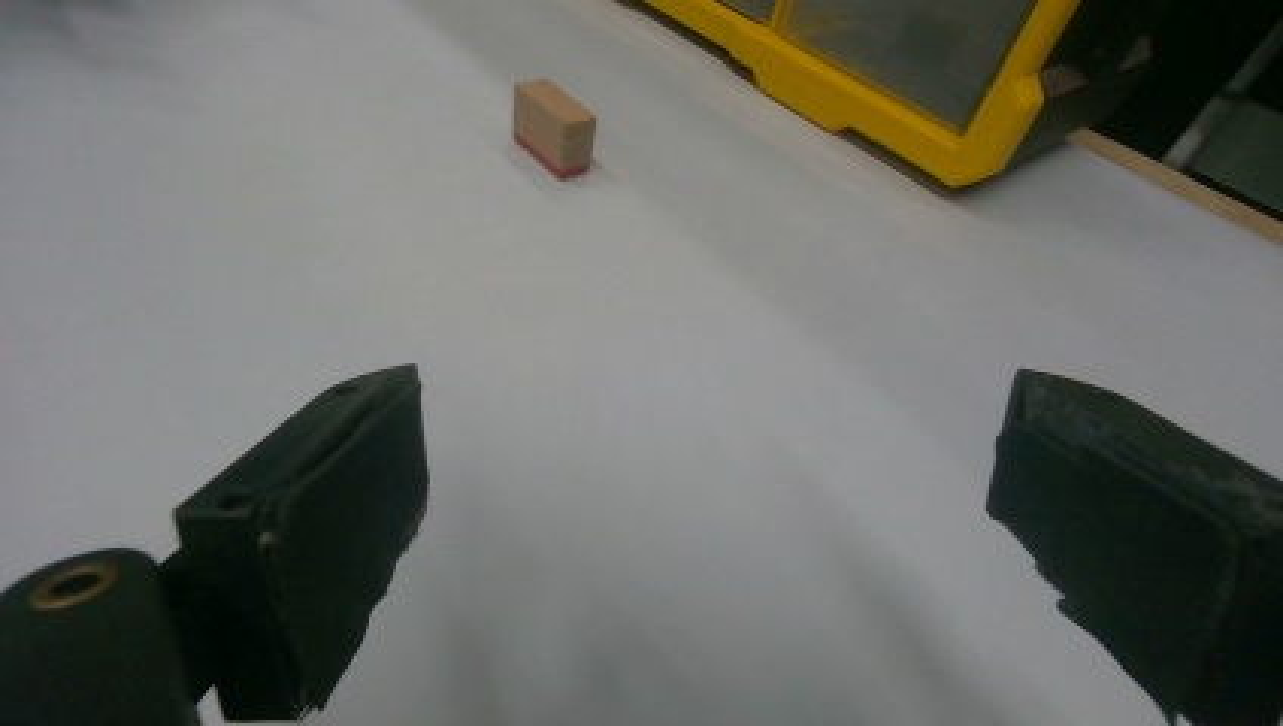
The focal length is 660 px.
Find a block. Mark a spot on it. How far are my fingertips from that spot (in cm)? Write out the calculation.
Where the fingertips would meet: pixel (692, 400), depth ≈ 11.2 cm
Block: pixel (555, 125), depth ≈ 24.5 cm
Forward = object depth - fingertip depth = 24.5 - 11.2 = 13.3 cm
Right of the fingertips ≈ -4.1 cm
Down from the fingertips ≈ -9.5 cm
Total distance = √(forward² + right² + down²) = √(13.3² + (-4.1)² + (-9.5)²) = 16.9 cm
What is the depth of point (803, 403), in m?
0.195
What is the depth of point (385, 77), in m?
0.293
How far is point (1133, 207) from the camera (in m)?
0.325
